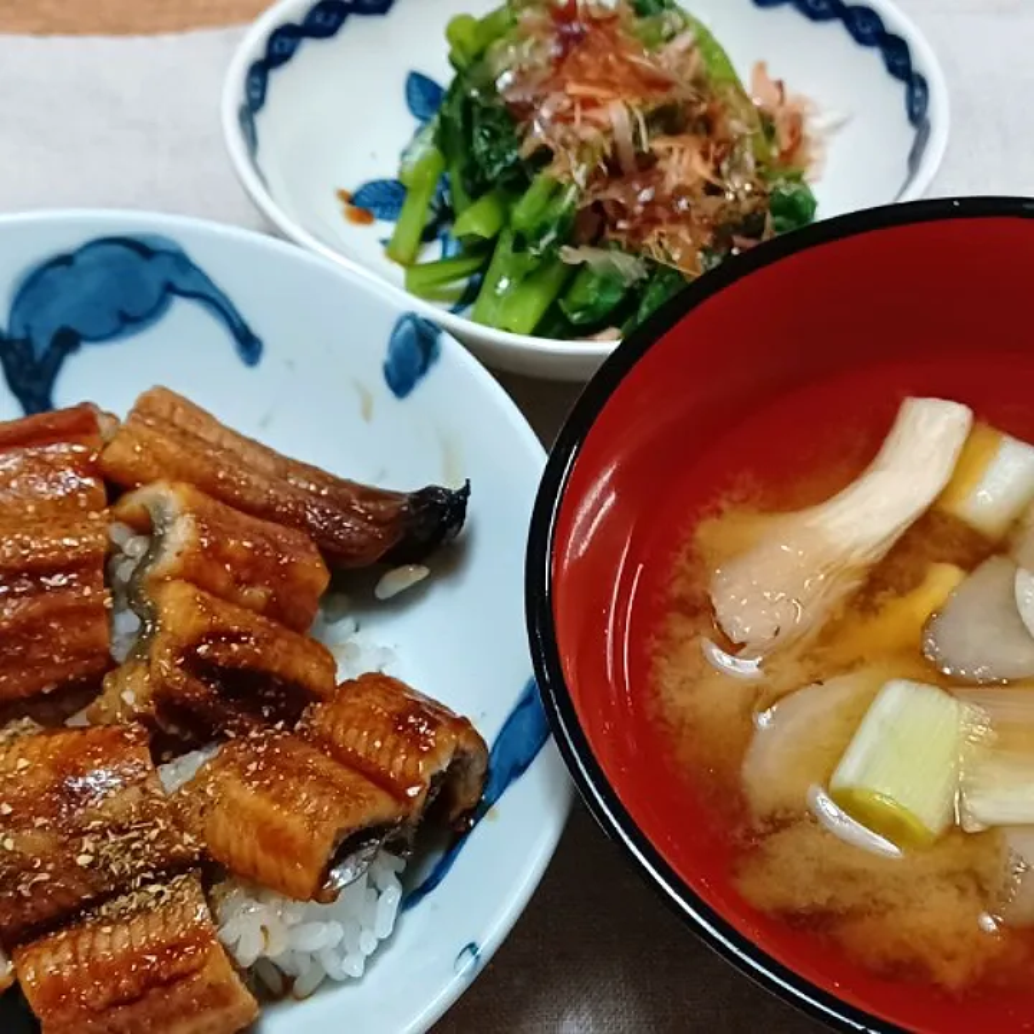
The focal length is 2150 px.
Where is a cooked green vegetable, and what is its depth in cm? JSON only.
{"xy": [415, 206], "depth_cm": 37.8}
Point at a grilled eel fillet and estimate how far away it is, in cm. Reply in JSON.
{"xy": [279, 486], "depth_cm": 31.2}
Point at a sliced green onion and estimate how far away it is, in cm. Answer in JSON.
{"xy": [904, 764], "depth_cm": 27.5}
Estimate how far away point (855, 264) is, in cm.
30.5
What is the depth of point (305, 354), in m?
0.336
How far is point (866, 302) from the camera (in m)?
0.312
